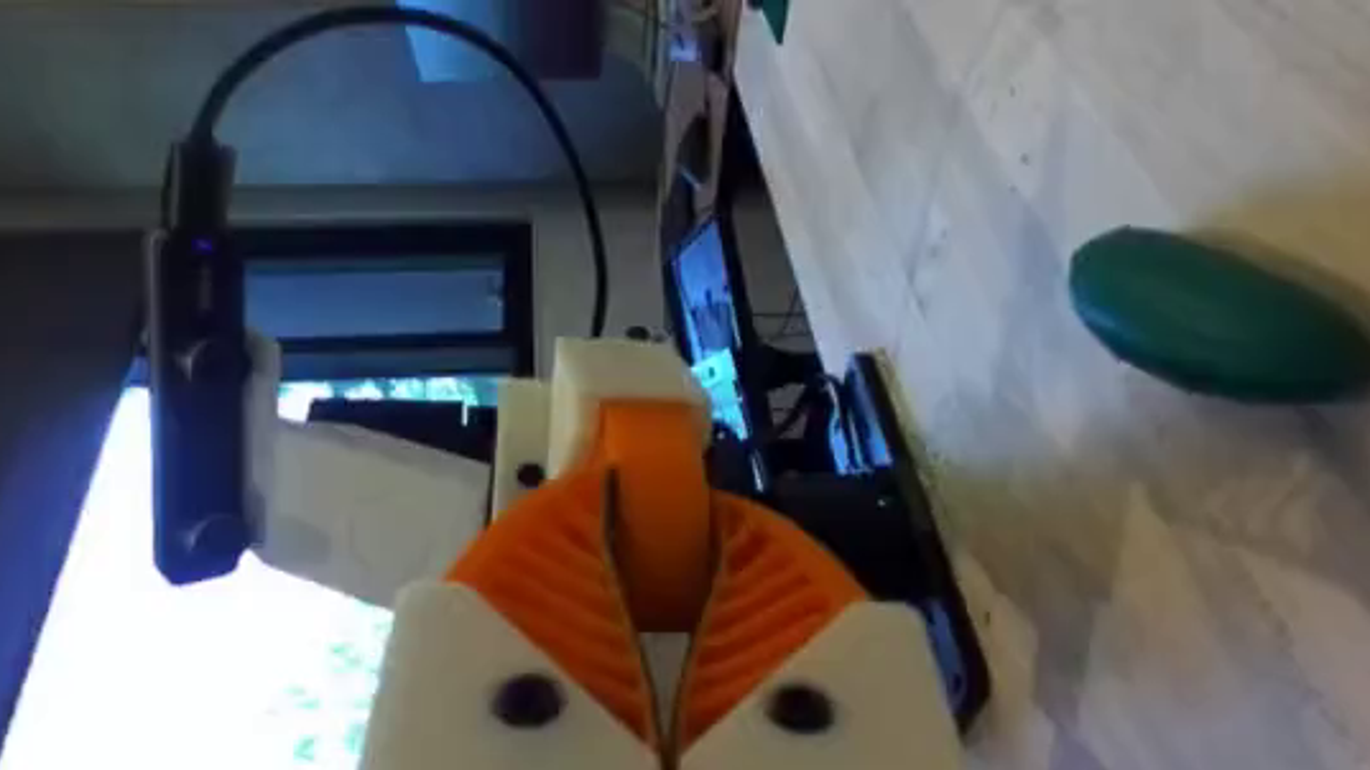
What's the overall length of the dark green vegetable seen at x=1228, y=314? (in cm) Reply in plain English.
My estimate is 8.1 cm.
Ignore everything else; how wide is the dark green vegetable seen at x=1228, y=314? (in cm) Reply in plain English.
I'd put it at 3.0 cm.
In this picture, how far from the camera is the dark green vegetable seen at x=1228, y=314? (in cm) Reply in plain English.
Around 20.2 cm.
